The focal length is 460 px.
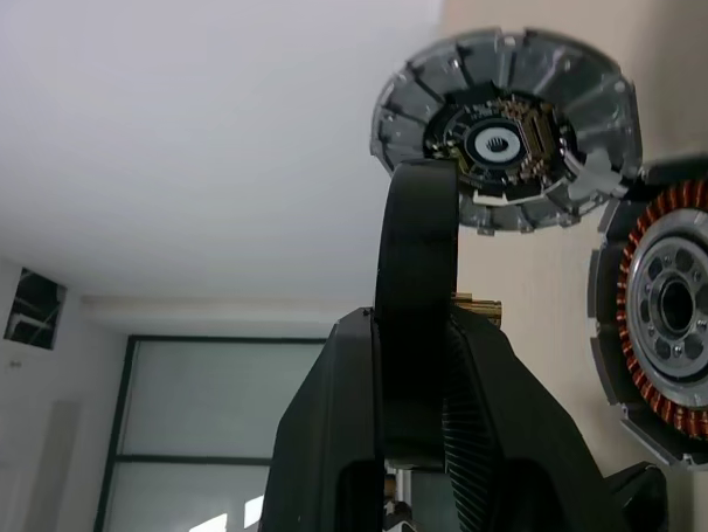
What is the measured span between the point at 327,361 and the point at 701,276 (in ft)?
0.426

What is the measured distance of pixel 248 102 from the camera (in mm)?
892

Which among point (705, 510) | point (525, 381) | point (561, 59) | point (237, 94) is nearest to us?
point (525, 381)

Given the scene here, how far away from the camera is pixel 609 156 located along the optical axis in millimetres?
155

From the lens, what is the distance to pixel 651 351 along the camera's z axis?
16.5cm

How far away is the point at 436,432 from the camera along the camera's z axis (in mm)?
87

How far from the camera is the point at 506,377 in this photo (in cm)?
6.9

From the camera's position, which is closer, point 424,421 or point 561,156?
point 424,421

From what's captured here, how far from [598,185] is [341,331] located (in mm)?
132

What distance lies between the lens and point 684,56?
18.3cm

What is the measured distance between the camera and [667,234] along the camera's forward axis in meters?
0.156

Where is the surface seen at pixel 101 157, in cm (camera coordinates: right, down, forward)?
(-61.5, -26.4, 111.1)

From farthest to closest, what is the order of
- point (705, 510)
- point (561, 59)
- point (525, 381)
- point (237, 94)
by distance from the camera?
point (237, 94) > point (705, 510) > point (561, 59) > point (525, 381)

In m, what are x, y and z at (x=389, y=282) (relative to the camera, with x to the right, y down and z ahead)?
(0.007, 0.003, 0.087)

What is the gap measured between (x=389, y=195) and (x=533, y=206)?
0.362 ft

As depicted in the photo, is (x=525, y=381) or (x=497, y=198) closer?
(x=525, y=381)

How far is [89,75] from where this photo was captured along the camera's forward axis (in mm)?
865

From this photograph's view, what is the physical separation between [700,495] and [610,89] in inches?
6.14

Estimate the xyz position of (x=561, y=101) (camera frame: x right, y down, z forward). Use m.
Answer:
(0.066, -0.052, 0.146)

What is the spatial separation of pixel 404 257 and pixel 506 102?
91 millimetres

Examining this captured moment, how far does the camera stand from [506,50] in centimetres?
13.5

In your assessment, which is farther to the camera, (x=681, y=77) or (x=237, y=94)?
(x=237, y=94)
